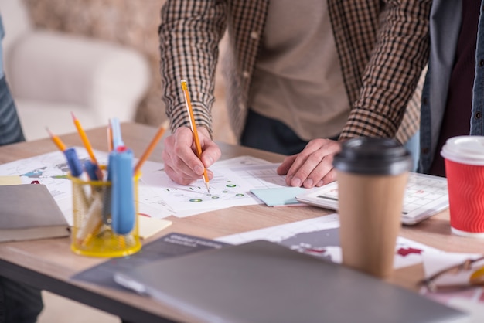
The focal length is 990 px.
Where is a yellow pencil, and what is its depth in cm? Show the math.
Position in the image: (194, 130)
Endpoints: (182, 79), (209, 192)
Span in the image = sqrt((209 - 182)^2 + (192 - 79)^2) = 116 px
Physical span ≈ 17.9 cm
Distance from the camera = focal length * physical span / span in the image = 990 * 17.9 / 116 = 152.8 cm
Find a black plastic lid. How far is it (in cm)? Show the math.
Position in the image: (373, 157)
Endpoints: (335, 156), (411, 158)
Span in the image = sqrt((411 - 335)^2 + (158 - 156)^2) = 76 px
Physical span ≈ 9.0 cm
Distance from the camera = focal length * physical span / span in the image = 990 * 9.0 / 76 = 117.2 cm
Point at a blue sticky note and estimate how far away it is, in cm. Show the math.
Position in the image: (279, 195)
Endpoints: (253, 194), (305, 191)
Span in the image = sqrt((305 - 253)^2 + (194 - 191)^2) = 52 px
Physical span ≈ 7.7 cm
Distance from the camera = focal length * physical span / span in the image = 990 * 7.7 / 52 = 146.6 cm
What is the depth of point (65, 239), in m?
1.317
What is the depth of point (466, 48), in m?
1.741
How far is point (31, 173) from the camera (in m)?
1.601
